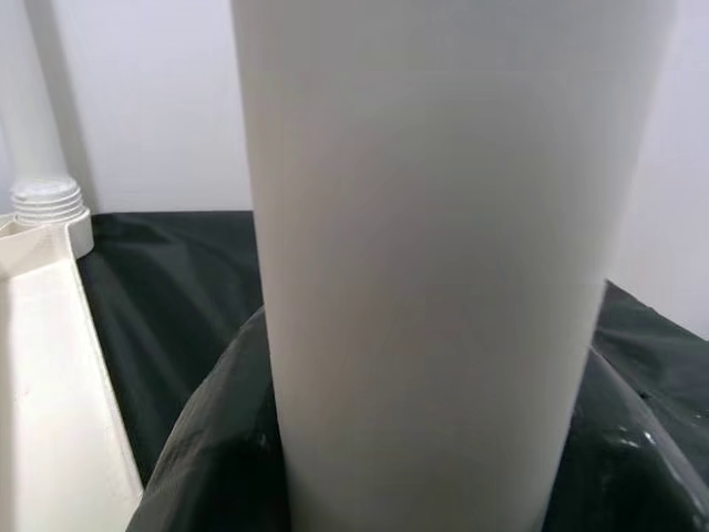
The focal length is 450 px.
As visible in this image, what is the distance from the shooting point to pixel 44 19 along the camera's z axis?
0.411m

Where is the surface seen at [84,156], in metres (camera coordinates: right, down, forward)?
(-0.282, -0.106, 0.461)

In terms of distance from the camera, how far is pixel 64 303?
0.358 meters

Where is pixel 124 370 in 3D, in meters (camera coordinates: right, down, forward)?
(-0.154, 0.075, 0.296)

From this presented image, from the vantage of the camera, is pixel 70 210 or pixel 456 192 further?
pixel 70 210

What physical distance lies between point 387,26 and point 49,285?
427 mm

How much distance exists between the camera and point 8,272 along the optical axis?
0.374 meters

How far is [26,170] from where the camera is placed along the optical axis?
1.266 ft

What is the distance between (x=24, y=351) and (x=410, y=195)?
0.356 meters

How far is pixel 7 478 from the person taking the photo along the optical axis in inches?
8.99

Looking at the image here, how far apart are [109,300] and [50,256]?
0.082 m

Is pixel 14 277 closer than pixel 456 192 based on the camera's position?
No

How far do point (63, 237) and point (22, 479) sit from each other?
0.234 m

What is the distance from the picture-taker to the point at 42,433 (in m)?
0.252

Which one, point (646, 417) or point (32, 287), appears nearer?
point (646, 417)

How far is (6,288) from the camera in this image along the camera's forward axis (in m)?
0.368

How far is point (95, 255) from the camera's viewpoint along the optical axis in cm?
42.4

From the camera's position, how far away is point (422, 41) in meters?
0.045

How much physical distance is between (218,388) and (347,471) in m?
0.020

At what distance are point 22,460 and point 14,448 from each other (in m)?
0.011

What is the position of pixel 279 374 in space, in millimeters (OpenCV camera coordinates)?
(-10, 15, 57)
